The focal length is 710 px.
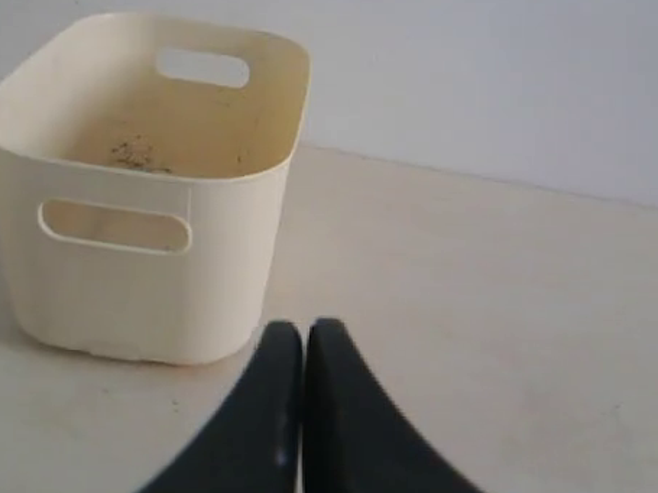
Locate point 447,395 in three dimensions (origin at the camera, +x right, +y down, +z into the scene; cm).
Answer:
(7.5, 9.4, 46.6)

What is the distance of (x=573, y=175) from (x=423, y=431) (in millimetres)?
369

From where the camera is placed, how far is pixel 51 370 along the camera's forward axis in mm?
432

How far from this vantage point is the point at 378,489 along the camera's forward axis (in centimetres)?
7.2

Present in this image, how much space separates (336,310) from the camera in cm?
51.6

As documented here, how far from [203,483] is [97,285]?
351 mm

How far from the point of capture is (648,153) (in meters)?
0.681

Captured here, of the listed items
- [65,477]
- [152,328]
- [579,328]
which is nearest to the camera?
[65,477]

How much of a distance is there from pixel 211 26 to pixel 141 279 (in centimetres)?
24.4

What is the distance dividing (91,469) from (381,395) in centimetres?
33.3

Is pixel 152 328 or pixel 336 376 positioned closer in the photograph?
pixel 336 376

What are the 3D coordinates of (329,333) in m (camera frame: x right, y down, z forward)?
(0.000, 0.014, 0.114)

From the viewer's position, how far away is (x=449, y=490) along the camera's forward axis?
73 mm

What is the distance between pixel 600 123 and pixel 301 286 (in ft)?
1.110

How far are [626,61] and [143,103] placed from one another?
0.422 meters

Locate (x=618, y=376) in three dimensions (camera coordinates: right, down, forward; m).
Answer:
(0.197, 0.088, 0.507)

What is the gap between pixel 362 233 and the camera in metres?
0.604

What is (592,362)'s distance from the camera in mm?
514

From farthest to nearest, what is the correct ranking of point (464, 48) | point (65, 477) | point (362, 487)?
point (464, 48) > point (65, 477) > point (362, 487)

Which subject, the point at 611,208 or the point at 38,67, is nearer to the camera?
the point at 38,67

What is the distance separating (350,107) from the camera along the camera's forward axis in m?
0.688

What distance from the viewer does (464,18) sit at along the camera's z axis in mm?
623

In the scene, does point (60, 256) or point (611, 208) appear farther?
point (611, 208)
